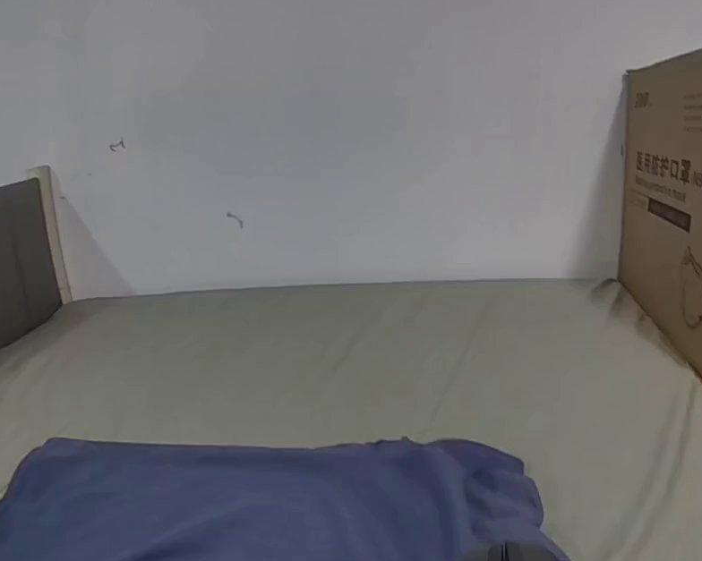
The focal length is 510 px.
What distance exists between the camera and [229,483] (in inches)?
20.91

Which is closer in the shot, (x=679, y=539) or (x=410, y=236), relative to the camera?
(x=679, y=539)

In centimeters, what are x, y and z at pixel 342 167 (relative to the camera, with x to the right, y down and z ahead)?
(-2.7, -25.8, 117.2)

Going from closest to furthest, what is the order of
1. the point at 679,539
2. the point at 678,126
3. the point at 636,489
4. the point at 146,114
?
the point at 679,539
the point at 636,489
the point at 678,126
the point at 146,114

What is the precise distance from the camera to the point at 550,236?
43.80 inches

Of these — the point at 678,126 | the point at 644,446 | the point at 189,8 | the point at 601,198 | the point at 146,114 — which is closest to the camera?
the point at 644,446

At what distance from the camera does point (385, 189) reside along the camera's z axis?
116.4cm

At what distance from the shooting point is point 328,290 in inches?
46.98

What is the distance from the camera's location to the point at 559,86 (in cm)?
100.9

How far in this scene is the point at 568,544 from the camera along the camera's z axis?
1.221 feet

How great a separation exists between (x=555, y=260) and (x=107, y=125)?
1.213 m

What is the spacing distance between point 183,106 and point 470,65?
69.6 cm

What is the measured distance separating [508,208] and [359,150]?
0.365 m

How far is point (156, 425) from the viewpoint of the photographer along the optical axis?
0.672m

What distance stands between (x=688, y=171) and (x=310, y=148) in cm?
80.9

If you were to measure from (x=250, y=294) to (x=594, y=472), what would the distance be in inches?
36.29

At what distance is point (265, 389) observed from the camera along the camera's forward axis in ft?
2.437

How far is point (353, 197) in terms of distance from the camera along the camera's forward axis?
118.7 cm

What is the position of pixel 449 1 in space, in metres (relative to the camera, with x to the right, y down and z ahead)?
(0.175, -0.618, 1.012)

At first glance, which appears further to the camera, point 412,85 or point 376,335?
point 412,85

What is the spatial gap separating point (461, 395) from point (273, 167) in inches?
30.36

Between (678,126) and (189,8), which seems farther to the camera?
(189,8)

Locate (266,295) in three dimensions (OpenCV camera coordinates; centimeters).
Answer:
(-20.1, 3.3, 120.8)
